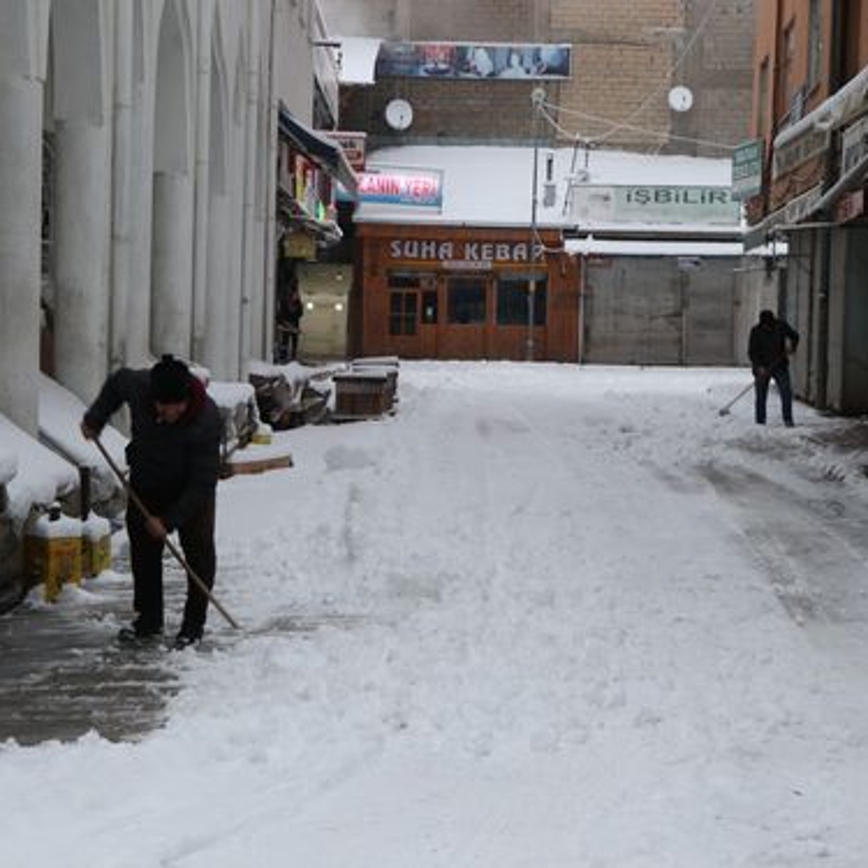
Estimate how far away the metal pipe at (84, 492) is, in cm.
905.5
